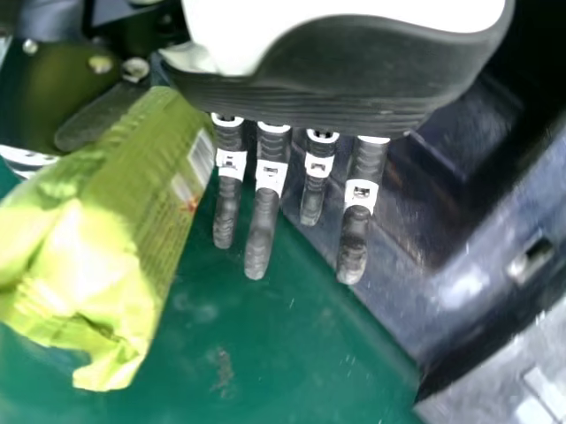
Question: When you look at this picture and think about how far things are from the camera, which would you say is nearer, the spot at pixel <497, 405> or the spot at pixel <502, 91>?
Answer: spot at pixel <497, 405>

Question: What's the distance to the spot at pixel <523, 408> from the camera position (cm)? Just the number.
Answer: 8.9

Question: Depth-wise, the spot at pixel <400, 307> or the spot at pixel <551, 362>: which comes first?
Answer: spot at pixel <551, 362>

Question: Which is the more faraway one, the spot at pixel <156, 345> or the spot at pixel <83, 338>?
Answer: spot at pixel <156, 345>

Question: Estimate the distance that separates the spot at pixel <523, 408> and the spot at pixel <83, 338>. [cm] Just the number.
Answer: 15.4

